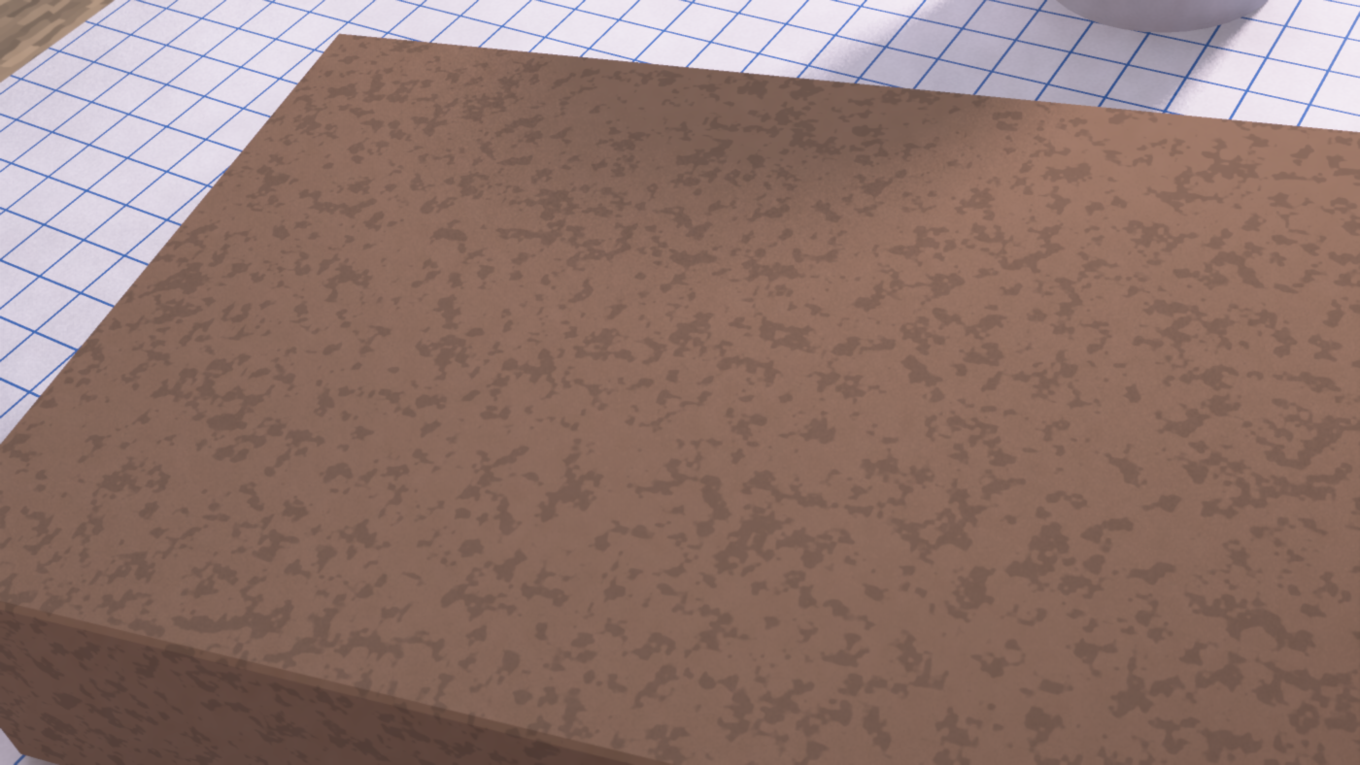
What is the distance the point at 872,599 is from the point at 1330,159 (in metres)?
0.107

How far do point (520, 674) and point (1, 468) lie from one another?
9.0cm

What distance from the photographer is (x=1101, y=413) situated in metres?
0.212

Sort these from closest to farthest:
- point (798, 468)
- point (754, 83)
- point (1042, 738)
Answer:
point (1042, 738) < point (798, 468) < point (754, 83)

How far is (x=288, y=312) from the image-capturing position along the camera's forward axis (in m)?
0.247

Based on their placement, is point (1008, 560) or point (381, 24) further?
point (381, 24)

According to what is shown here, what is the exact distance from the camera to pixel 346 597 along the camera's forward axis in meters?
0.206

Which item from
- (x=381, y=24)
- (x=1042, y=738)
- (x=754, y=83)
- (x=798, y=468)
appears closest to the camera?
(x=1042, y=738)

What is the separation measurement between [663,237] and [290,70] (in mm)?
168

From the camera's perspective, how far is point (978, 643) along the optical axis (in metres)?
0.189

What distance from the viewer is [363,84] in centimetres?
28.9

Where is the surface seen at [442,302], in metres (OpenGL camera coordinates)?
(-0.036, 0.012, -0.244)

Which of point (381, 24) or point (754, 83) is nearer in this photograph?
point (754, 83)

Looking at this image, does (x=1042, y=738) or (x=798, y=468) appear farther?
(x=798, y=468)

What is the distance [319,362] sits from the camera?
23.8 cm

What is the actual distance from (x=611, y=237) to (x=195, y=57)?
0.185 m

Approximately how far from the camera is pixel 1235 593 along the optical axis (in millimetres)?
189

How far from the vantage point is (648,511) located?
210 millimetres

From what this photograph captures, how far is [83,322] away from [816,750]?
0.671 ft

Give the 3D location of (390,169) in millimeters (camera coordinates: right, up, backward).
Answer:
(-49, 36, -270)

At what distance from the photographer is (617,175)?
0.261 m

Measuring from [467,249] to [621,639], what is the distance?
82mm

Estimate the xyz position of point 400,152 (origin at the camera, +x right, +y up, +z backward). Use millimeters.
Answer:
(-48, 39, -273)
